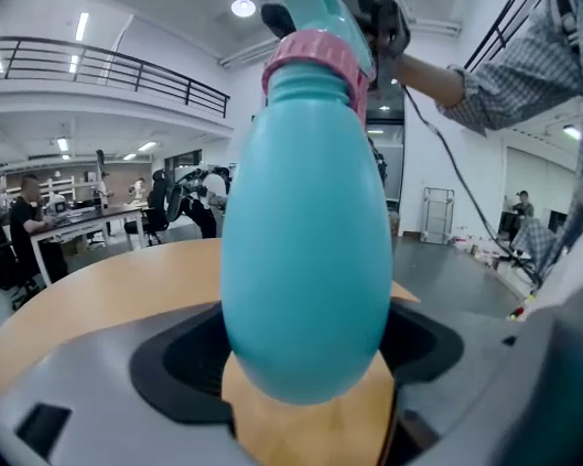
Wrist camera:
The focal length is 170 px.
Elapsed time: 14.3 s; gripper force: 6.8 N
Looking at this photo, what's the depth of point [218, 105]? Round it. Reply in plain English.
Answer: Roughly 4.1 m.
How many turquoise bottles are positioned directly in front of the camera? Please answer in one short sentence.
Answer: There is one turquoise bottle directly in front of the camera.
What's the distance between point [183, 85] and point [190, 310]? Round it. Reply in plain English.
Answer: About 5.7 m, straight-line.
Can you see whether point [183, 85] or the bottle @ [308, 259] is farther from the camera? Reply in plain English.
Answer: My answer is point [183, 85].
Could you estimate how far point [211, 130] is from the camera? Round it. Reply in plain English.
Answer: The camera is 4.2 m from point [211, 130].
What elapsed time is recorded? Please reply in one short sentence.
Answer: The recorded elapsed time is 14.3 s.
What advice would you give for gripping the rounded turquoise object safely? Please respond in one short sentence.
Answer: Grip it gently but firmly around its body and keep it upright.
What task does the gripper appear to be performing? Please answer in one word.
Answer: Grasping
